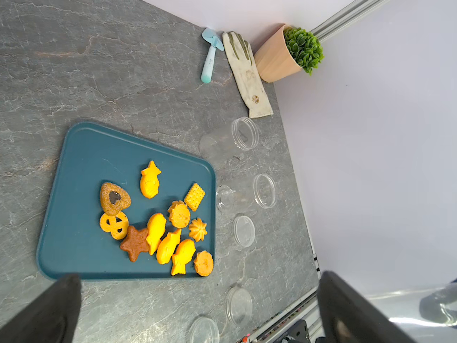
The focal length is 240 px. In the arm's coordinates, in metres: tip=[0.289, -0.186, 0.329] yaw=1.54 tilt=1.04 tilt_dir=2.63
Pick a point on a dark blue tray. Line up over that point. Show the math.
Dark blue tray: pixel (104, 154)
Going straight down, the gripper lands at: (51, 270)
Error right in the image ≈ 0.044 m
Error up in the image ≈ 0.163 m
Image right, in the arm's axes = (cos(yaw), sin(yaw)) = (cos(1.54), sin(1.54)) = (0.031, 1.000)
Image up, in the arm's axes = (-sin(yaw), cos(yaw)) = (-1.000, 0.031)
Move = error right * image right + error up * image up = 0.044 * (0.031, 1.000) + 0.163 * (-1.000, 0.031) = (-0.162, 0.049) m
Target = tip + move = (0.289, -0.186) + (-0.162, 0.049) = (0.127, -0.137) m
Length of the move = sqrt((-0.162)^2 + 0.049^2) = 0.169 m
Already lined up (within 0.02 m)? 0.169 >= 0.02, so no
